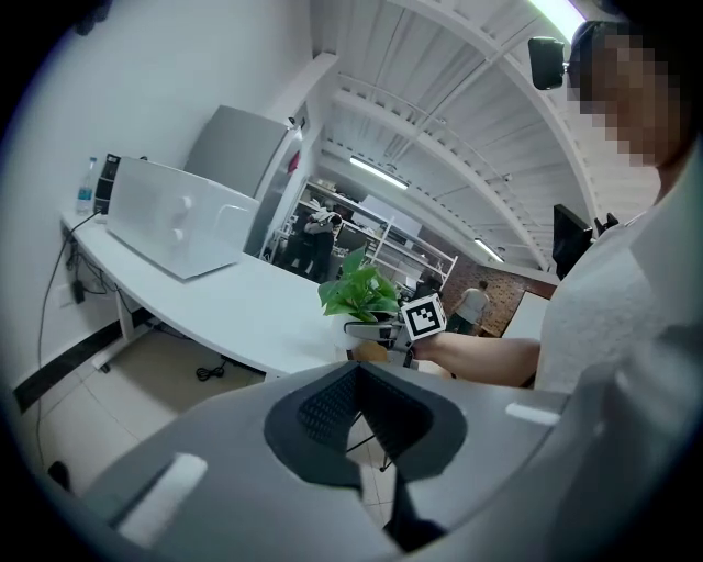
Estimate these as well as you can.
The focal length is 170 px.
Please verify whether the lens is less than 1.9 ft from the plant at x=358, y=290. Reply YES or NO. YES
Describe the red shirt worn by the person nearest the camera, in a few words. The shirt is white, not red.
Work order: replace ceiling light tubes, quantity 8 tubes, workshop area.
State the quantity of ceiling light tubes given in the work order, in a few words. 8 tubes
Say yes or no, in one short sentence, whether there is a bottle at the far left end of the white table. Yes, there is a bottle there.
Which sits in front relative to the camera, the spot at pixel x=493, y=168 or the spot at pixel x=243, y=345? Going with the spot at pixel x=243, y=345.
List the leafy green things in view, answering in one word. Plant
